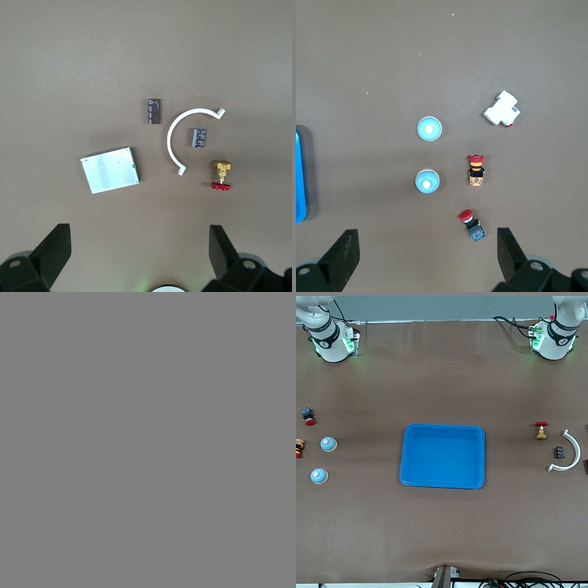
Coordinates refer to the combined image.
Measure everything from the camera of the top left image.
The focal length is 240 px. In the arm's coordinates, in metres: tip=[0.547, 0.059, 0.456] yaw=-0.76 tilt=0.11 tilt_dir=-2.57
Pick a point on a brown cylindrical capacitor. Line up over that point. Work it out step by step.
Brown cylindrical capacitor: at (154, 111)
Spot straight below the gripper: (155, 137)
Offset right in the picture ≈ 0.000 m
Offset up in the picture ≈ 0.069 m
Picture right, in the arm's axes = (cos(yaw), sin(yaw)) = (cos(-0.76), sin(-0.76)) = (0.725, -0.689)
Picture up, in the arm's axes = (-sin(yaw), cos(yaw)) = (0.689, 0.725)
Move = offset right × picture right + offset up × picture up = 0.000 × (0.725, -0.689) + 0.069 × (0.689, 0.725) = (0.048, 0.050) m
New position = tip + move = (0.547, 0.059) + (0.048, 0.050) = (0.595, 0.109) m
Distance to move = √(0.048² + 0.050²) = 0.069 m
Lined up before the move (within 0.02 m)? 0.069 ≥ 0.02, so no
